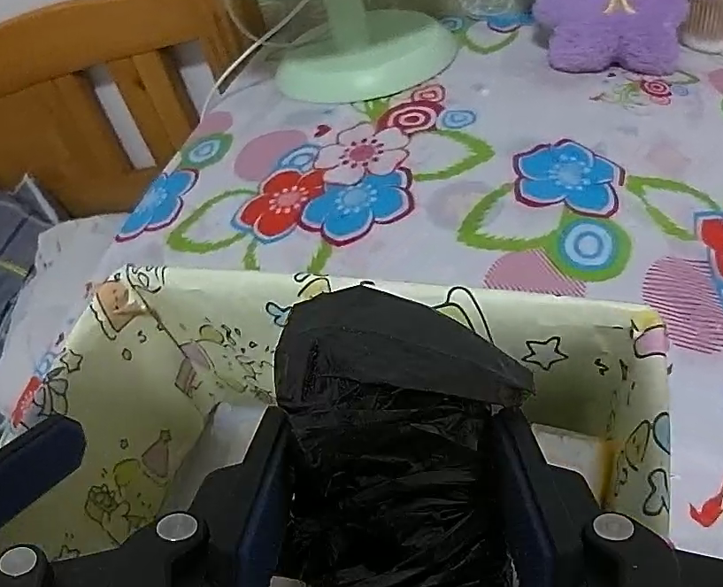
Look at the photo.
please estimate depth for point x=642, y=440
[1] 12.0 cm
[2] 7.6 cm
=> [1]
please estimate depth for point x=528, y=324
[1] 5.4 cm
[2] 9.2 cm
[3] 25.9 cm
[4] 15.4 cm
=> [4]
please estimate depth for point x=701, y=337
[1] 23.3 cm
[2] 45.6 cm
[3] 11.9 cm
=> [1]
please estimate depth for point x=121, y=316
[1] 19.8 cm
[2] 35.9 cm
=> [1]
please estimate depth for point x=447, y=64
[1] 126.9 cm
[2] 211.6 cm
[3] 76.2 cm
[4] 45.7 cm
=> [4]
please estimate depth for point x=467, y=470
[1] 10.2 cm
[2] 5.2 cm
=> [1]
